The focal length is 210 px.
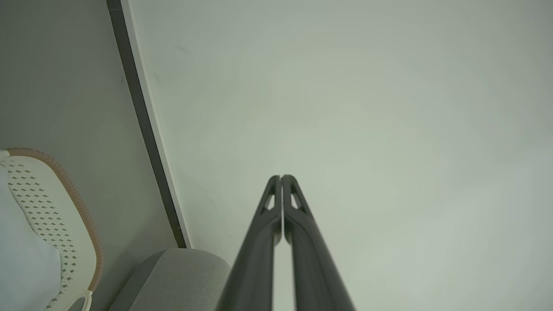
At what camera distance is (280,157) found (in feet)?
2.529

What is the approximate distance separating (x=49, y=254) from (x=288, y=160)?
25.75 inches

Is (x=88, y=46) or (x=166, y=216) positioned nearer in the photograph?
(x=88, y=46)

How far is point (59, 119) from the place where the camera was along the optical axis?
0.454 m

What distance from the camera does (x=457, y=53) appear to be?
23.15 inches

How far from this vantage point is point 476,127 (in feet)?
2.254

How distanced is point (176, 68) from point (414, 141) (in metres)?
0.825

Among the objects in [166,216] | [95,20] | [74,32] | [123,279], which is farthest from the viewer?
[166,216]

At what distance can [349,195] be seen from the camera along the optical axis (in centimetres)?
83.9

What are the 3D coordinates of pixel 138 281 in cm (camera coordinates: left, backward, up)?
(42.1, -61.6, -35.5)

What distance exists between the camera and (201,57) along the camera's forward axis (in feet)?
2.047

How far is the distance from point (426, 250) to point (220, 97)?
112.3cm

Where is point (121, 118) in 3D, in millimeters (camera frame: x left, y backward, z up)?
(488, -644, 145)

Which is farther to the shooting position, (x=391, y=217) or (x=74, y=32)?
(x=391, y=217)

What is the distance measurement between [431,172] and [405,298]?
0.841 metres

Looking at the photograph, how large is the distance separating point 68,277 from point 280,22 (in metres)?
0.766

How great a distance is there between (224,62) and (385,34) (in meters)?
0.469

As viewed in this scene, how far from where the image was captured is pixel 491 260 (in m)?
0.988

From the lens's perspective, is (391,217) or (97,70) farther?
(391,217)

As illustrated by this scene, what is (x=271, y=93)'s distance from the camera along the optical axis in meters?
0.667

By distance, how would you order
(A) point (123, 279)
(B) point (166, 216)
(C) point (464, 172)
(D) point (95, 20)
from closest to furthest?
(D) point (95, 20)
(A) point (123, 279)
(C) point (464, 172)
(B) point (166, 216)

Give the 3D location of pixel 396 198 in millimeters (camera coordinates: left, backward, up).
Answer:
(-480, -839, -140)

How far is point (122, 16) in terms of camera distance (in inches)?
22.31
